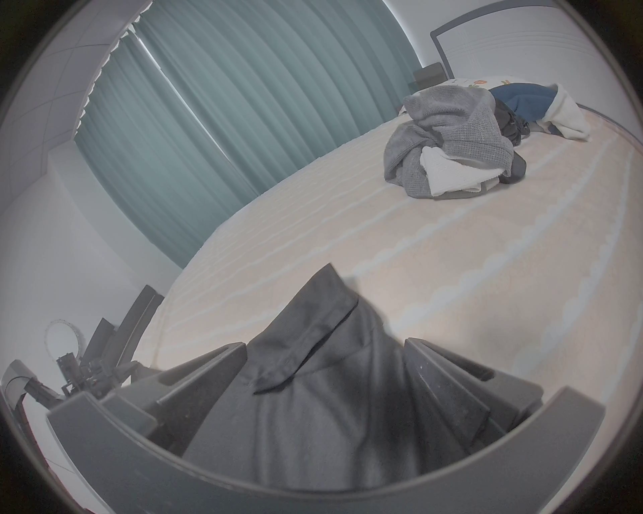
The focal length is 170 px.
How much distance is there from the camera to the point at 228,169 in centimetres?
134.7

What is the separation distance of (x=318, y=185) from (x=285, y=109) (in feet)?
3.617

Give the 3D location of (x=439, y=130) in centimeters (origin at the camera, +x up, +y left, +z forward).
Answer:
(16.5, -15.6, 16.7)

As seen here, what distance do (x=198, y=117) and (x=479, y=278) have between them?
6.285 ft

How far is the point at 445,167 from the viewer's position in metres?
0.179

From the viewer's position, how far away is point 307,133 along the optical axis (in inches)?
47.26

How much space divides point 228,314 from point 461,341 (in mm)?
328

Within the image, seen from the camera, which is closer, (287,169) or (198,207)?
(287,169)

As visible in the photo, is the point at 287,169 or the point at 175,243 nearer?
the point at 287,169

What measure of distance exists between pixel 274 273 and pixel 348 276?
14.5 centimetres

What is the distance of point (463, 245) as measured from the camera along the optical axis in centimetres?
14.2

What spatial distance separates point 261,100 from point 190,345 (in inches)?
62.54

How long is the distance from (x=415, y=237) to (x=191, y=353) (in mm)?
426

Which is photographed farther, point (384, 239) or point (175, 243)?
point (175, 243)

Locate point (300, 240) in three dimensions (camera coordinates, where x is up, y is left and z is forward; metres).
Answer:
(0.030, 0.037, 0.320)

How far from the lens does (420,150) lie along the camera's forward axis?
22.7cm

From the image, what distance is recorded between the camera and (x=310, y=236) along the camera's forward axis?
31.1cm

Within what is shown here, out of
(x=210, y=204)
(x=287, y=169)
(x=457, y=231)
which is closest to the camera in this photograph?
(x=457, y=231)

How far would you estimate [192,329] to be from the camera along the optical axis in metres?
0.323

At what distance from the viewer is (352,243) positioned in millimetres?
235

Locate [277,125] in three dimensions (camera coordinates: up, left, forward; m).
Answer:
(1.037, 0.340, 1.154)

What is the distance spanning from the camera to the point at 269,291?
10.26 inches

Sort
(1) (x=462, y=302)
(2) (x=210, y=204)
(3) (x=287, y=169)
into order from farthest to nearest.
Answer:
(2) (x=210, y=204)
(3) (x=287, y=169)
(1) (x=462, y=302)
